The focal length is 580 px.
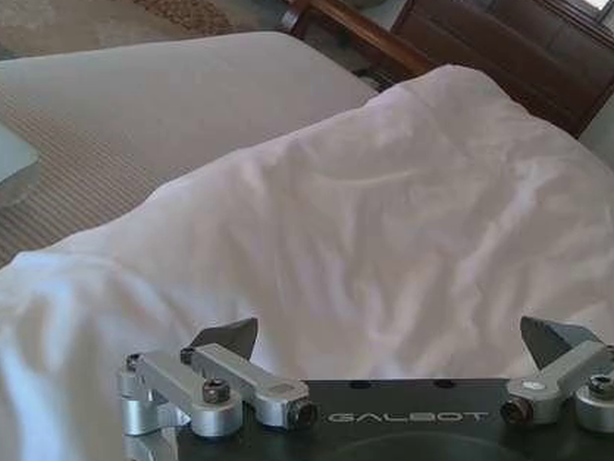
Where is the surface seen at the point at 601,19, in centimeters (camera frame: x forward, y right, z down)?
(291.8, 158.0, -113.3)

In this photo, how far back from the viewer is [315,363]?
436 millimetres

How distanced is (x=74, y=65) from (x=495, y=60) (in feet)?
7.771

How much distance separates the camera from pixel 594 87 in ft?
8.796

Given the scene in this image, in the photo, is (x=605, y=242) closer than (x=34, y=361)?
No

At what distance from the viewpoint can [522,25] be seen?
107.11 inches

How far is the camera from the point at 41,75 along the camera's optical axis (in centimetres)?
89.5

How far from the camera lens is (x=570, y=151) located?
1.306 meters

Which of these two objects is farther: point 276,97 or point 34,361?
point 276,97

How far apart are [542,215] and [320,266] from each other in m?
0.529

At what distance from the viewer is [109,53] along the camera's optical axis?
1.048 m

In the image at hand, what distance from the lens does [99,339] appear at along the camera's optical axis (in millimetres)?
334

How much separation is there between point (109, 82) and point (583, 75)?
2452 mm

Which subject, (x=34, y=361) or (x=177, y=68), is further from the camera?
(x=177, y=68)

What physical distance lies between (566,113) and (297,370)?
109.25 inches

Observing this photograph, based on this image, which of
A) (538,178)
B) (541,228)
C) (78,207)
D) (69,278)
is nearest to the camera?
(69,278)

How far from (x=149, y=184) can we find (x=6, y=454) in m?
0.553

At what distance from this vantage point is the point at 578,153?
1341mm

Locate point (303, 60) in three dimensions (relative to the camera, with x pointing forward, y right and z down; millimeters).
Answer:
(1513, -9, -449)

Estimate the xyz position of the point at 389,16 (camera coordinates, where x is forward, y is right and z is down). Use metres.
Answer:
(3.140, 0.461, -1.193)

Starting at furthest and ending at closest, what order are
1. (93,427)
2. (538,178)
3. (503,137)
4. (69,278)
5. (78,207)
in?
(503,137) → (538,178) → (78,207) → (69,278) → (93,427)

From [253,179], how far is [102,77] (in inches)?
22.20

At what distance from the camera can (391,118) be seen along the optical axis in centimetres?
87.1
